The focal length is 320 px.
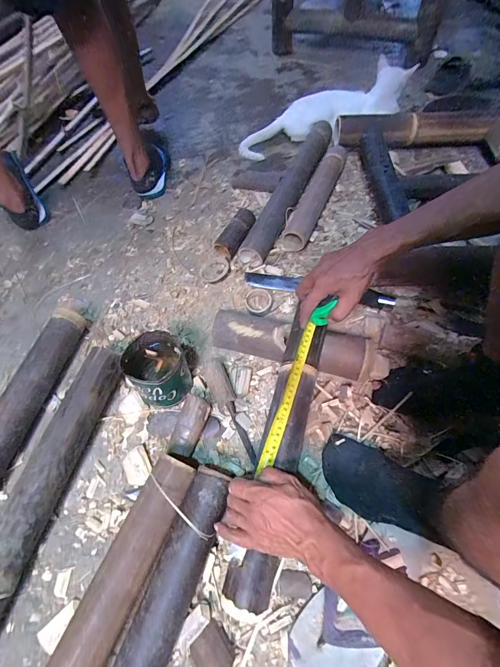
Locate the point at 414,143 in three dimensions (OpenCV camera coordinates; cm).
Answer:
(45.0, -51.7, 86.9)

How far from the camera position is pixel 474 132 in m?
0.789

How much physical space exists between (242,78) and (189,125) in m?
0.253

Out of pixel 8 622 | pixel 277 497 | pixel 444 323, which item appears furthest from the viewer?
pixel 444 323

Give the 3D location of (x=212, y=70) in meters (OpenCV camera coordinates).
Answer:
(-0.130, -0.912, 1.104)

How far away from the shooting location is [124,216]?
2.819 ft

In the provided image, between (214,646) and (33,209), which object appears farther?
(33,209)

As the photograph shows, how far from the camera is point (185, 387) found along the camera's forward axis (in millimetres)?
602

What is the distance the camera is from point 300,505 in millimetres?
399

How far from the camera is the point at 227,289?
2.385 feet

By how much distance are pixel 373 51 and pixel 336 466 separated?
3.809 feet

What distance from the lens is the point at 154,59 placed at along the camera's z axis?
1.196 m

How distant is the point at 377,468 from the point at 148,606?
381 mm

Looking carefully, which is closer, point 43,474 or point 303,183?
point 43,474

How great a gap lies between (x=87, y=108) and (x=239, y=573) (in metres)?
1.281

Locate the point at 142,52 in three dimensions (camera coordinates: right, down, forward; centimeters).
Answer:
(-37.2, -97.0, 110.2)

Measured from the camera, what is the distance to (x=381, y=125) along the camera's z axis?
0.870 m

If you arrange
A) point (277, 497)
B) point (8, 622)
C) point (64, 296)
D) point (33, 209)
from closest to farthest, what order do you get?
1. point (277, 497)
2. point (8, 622)
3. point (64, 296)
4. point (33, 209)

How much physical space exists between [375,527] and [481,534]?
35.0 centimetres

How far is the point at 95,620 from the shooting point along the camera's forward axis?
1.297ft

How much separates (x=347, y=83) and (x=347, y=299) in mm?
897

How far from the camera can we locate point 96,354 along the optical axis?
590mm

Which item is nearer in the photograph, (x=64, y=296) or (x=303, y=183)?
(x=64, y=296)
